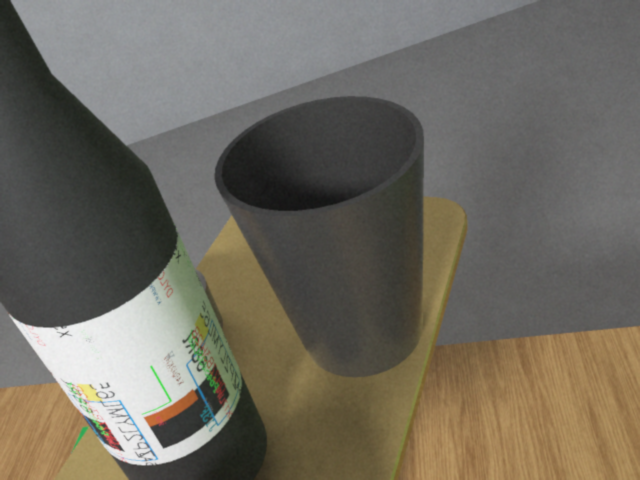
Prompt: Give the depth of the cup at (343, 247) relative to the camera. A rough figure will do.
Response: approx. 10 in

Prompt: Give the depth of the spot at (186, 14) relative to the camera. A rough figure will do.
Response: approx. 100 in

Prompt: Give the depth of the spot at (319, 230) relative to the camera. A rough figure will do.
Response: approx. 9 in

